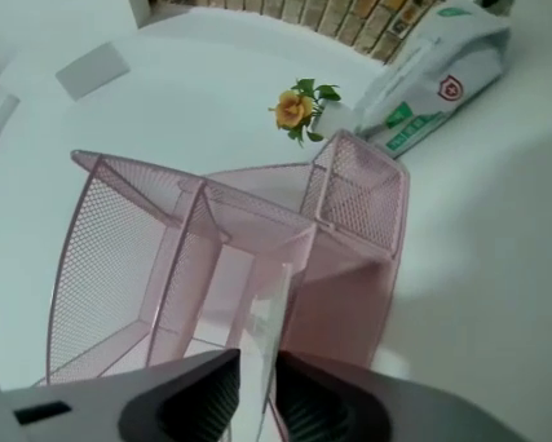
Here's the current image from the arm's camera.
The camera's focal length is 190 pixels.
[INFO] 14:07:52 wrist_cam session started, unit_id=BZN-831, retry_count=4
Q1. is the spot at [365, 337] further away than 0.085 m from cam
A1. Yes

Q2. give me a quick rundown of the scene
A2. A pink desk organizer with several compartments sits on a pale surface, with dark gripper fingers in front of it at the bottom edge. Behind it are a small artificial-looking flower and a soft white pack with green printing. A brick-like pattern runs along the top edge.

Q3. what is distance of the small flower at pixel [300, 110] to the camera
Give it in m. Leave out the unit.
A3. 0.290

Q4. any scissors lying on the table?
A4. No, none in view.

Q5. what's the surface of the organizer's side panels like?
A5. They're a fine mesh with lots of small holes.

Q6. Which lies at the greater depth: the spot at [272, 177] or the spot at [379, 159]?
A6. spot at [272, 177]

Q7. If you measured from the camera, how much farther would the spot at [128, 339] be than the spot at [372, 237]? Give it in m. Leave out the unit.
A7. 0.087

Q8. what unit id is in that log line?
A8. The unit id is BZN-831.

